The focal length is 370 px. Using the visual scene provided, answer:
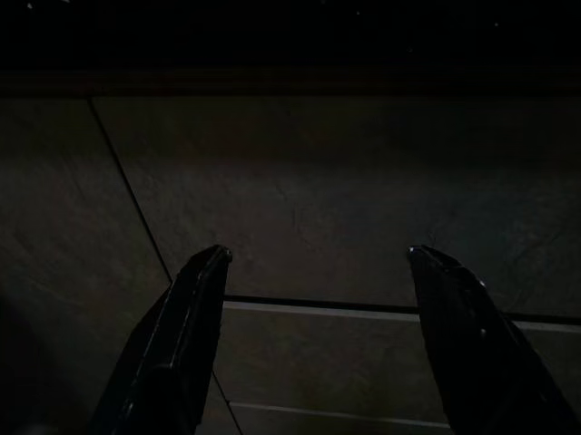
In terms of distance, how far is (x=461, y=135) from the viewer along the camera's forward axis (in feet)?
0.622

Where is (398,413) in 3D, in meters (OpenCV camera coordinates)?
(0.123, 0.243, 0.441)

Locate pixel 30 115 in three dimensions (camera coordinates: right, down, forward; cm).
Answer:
(-15.4, -5.5, 21.5)

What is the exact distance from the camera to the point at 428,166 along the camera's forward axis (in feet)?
0.671

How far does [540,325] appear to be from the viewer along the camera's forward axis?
0.290 meters

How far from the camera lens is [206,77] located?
0.612 ft

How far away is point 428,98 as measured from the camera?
0.179 meters

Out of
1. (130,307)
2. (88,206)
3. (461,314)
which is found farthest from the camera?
(130,307)

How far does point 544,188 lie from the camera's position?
20.5 centimetres

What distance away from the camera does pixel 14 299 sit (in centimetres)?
36.9

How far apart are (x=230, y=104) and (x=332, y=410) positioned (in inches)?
16.01

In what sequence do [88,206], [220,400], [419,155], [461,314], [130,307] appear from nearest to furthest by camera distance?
[461,314] < [419,155] < [88,206] < [130,307] < [220,400]

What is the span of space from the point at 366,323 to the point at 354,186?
0.149 metres

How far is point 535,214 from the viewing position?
218mm

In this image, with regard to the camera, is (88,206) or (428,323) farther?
(88,206)

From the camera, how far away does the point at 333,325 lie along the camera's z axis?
0.327 m

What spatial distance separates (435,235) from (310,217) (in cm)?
8.1

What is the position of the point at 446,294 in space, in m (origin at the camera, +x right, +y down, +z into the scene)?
(0.035, 0.020, 0.087)

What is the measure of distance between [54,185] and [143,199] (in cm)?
6.2

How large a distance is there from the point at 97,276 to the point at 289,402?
28.0 cm

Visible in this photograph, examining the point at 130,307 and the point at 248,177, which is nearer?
the point at 248,177

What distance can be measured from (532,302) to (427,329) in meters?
0.226
